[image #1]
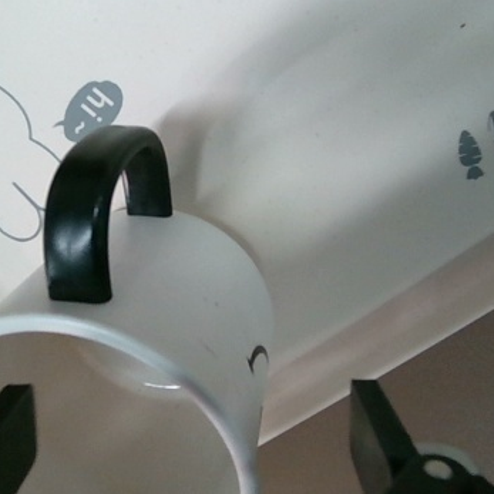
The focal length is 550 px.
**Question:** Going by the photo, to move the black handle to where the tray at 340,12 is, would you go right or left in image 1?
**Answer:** right

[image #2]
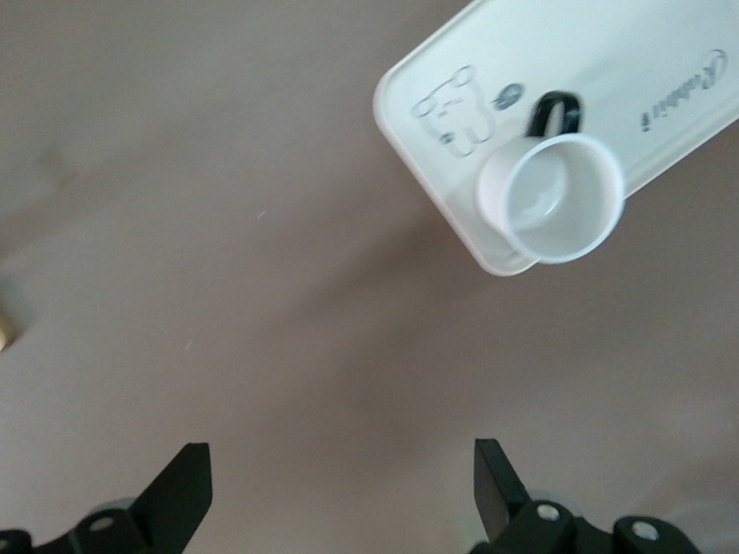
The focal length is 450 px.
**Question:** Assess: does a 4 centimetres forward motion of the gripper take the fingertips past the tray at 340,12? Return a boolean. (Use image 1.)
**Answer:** true

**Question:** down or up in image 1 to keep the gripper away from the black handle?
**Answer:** down

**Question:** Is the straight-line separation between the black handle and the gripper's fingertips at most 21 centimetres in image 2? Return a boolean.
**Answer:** false

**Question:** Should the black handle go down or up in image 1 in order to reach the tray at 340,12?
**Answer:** up

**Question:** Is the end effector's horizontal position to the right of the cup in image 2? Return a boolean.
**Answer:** false

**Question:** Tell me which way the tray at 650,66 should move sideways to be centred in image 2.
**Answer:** left

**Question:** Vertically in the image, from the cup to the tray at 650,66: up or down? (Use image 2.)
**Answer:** up

